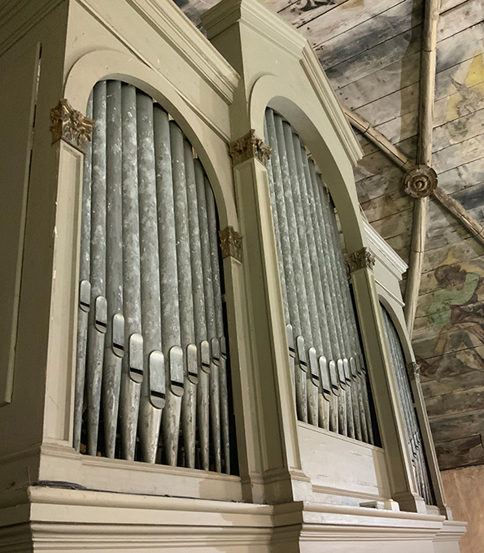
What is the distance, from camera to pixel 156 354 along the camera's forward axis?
2.72 metres

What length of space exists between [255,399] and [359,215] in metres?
2.83

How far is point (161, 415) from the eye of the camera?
268 cm

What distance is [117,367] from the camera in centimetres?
249

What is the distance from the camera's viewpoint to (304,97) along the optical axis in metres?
5.20

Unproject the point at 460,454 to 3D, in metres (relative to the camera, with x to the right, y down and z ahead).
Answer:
(3.48, 2.84, 9.71)

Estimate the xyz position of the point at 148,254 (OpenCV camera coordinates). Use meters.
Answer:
(-0.45, -0.10, 2.95)

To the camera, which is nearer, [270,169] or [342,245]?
[270,169]

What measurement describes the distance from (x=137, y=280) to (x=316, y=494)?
165 centimetres

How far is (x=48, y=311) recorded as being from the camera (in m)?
2.28

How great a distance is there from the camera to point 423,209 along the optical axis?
357 inches

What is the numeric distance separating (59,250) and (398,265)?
562 centimetres

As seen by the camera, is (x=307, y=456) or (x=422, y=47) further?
(x=422, y=47)

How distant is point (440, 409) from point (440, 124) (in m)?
4.51

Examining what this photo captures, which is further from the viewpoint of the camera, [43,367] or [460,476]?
[460,476]

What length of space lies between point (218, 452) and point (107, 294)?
3.11 ft

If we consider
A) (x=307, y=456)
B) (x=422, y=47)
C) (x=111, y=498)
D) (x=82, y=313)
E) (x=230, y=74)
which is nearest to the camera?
(x=111, y=498)

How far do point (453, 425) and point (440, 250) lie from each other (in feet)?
9.32

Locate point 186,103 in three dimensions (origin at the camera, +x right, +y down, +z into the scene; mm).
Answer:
(-338, -1057, 3721)

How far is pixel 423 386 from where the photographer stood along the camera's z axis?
9.90 m

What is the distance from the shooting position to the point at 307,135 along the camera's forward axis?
5.38 meters

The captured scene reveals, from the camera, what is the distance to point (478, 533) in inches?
356

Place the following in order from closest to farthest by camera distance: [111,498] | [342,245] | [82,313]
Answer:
[111,498] < [82,313] < [342,245]
